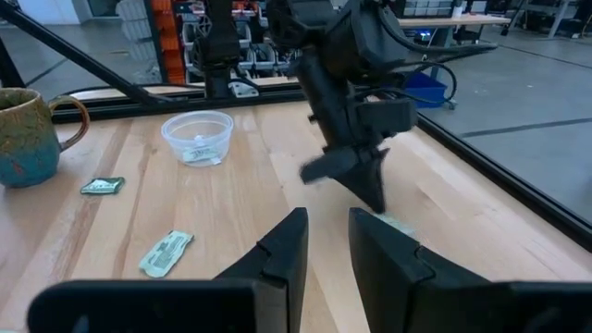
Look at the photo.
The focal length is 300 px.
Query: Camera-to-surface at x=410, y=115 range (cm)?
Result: 31.2 centimetres
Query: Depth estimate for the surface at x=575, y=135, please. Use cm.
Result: 230.2 centimetres
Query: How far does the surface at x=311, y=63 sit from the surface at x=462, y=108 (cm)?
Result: 280.9 centimetres
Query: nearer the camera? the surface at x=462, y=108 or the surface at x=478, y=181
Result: the surface at x=478, y=181
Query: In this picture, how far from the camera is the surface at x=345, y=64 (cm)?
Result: 29.6 centimetres
